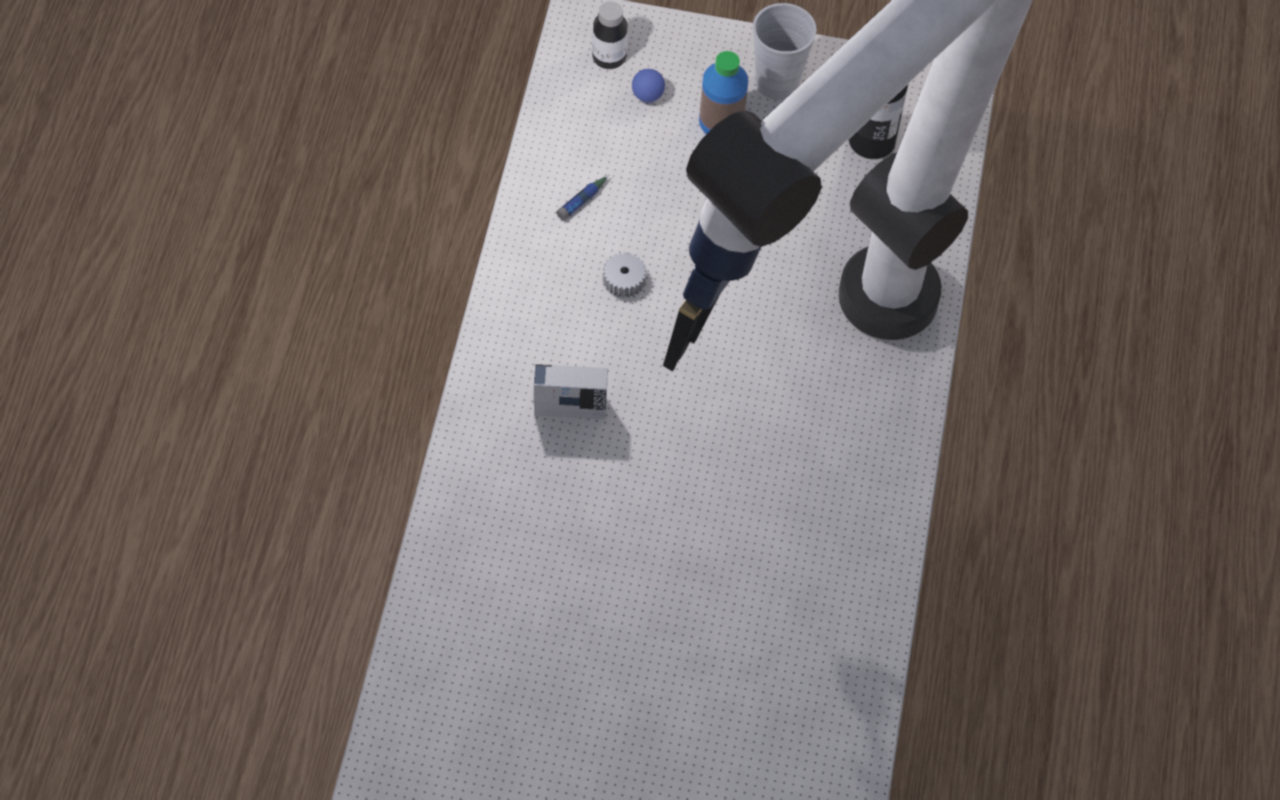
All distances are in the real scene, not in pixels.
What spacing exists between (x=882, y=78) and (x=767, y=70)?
0.646 meters

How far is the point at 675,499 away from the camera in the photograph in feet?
8.928

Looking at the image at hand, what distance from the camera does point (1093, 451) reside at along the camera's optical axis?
137.28 inches

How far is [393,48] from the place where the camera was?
381.1 centimetres

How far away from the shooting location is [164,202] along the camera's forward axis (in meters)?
3.648

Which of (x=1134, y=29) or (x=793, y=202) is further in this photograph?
(x=1134, y=29)

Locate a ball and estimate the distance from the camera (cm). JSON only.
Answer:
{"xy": [648, 85], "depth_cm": 296.6}

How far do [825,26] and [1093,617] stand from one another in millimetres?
1103

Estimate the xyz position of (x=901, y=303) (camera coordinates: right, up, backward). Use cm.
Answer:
(31.0, 11.5, -281.3)

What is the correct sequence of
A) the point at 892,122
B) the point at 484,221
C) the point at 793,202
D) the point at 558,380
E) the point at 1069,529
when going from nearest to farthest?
the point at 793,202 < the point at 558,380 < the point at 892,122 < the point at 1069,529 < the point at 484,221

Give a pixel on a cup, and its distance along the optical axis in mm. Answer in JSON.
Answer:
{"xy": [781, 48], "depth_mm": 3009}

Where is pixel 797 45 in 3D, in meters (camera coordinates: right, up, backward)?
(0.199, 0.447, -2.991)

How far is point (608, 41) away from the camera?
297.5 centimetres

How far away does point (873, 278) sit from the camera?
9.146 ft

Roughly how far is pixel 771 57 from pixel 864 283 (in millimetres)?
320

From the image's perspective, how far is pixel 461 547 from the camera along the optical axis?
2681 millimetres

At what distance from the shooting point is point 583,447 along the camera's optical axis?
9.025ft

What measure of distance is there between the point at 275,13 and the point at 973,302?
1219 mm

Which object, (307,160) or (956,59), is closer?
(956,59)
